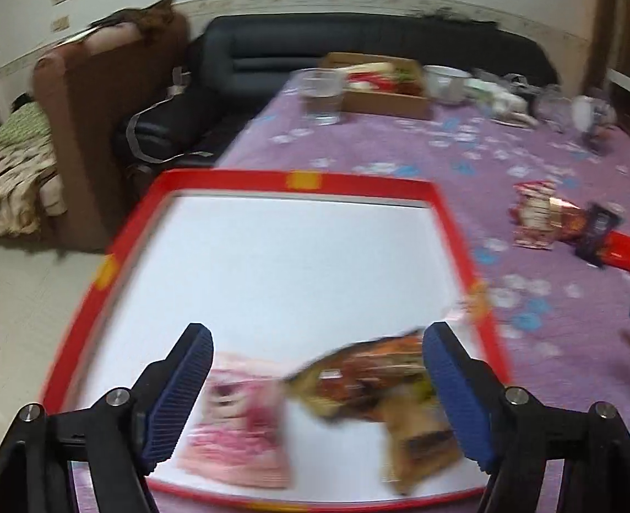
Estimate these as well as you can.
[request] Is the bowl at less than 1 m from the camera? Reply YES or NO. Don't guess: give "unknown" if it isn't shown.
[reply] YES
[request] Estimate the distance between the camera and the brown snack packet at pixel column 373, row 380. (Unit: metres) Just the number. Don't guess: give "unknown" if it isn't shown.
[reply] 0.15
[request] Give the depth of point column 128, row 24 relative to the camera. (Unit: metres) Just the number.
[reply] 1.00
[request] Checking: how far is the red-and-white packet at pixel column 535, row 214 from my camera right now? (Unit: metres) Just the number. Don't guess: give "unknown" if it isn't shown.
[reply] 0.27
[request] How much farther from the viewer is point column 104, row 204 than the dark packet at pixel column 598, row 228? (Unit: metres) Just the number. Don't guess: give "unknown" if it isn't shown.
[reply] 0.91
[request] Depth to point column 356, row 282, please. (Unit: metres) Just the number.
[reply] 0.24
